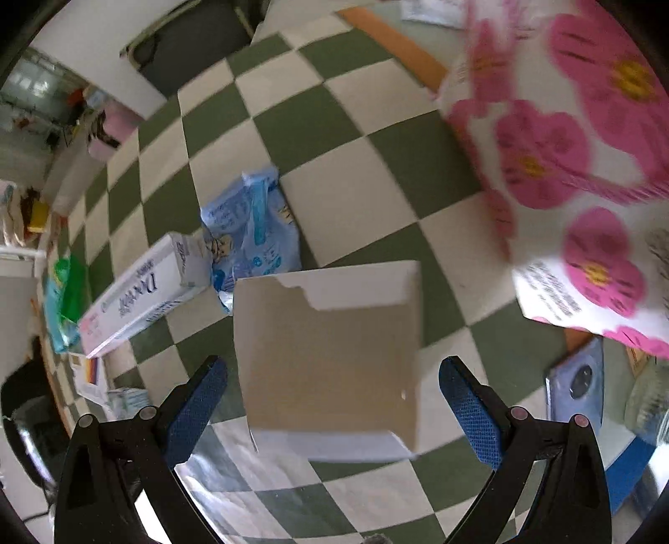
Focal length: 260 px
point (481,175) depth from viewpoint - 14.7 cm
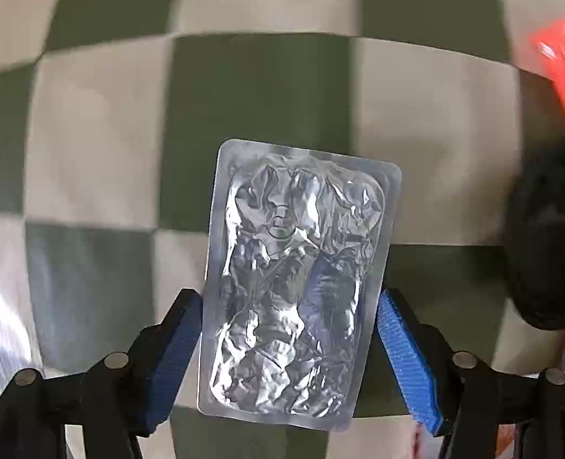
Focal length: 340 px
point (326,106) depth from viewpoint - 13.9 cm
